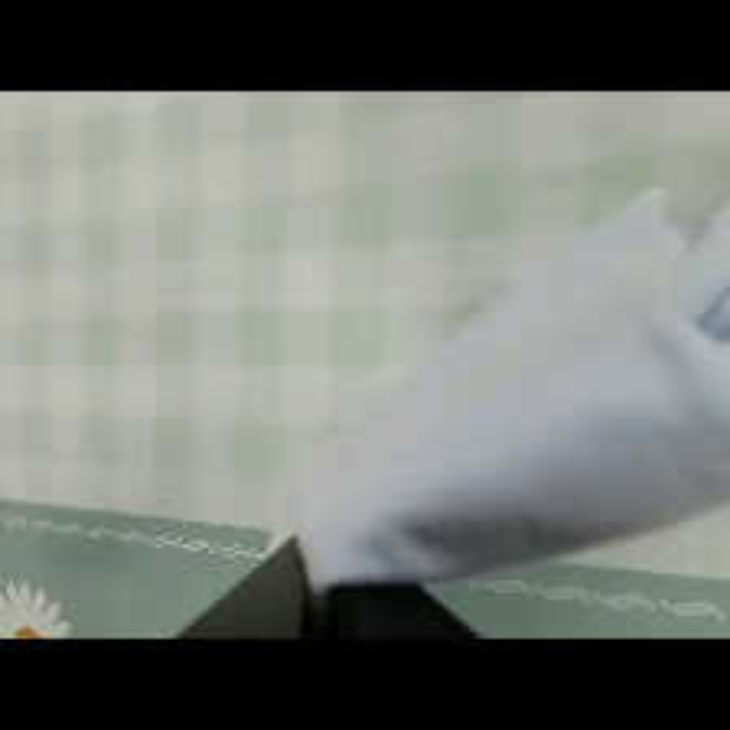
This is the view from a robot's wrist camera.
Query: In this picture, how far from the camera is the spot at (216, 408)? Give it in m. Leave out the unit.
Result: 0.568
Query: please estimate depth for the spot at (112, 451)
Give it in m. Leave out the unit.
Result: 0.621
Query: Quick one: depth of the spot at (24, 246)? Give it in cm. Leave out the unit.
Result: 65.9
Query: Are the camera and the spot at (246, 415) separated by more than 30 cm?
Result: Yes
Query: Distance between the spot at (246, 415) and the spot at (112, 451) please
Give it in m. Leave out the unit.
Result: 0.138
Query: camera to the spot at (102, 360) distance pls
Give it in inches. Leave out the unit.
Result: 24.7
